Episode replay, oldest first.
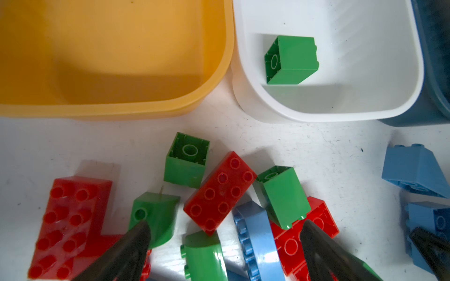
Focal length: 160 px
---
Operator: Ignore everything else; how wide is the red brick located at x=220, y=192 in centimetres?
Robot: 3.3 centimeters.
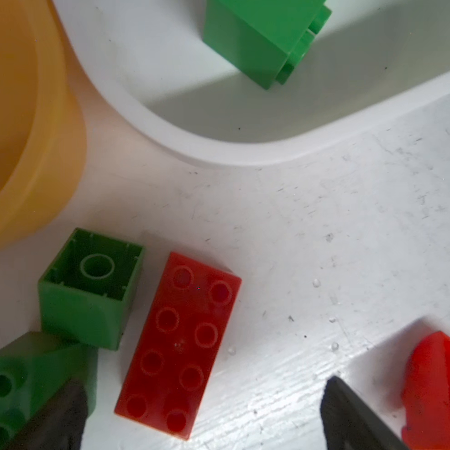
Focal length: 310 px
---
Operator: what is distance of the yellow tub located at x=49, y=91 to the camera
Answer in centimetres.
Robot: 7.9 centimeters.
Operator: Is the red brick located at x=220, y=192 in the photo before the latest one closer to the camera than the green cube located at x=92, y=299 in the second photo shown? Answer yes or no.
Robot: No.
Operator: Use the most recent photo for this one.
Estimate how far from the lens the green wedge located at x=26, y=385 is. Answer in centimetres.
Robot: 10.9 centimeters.
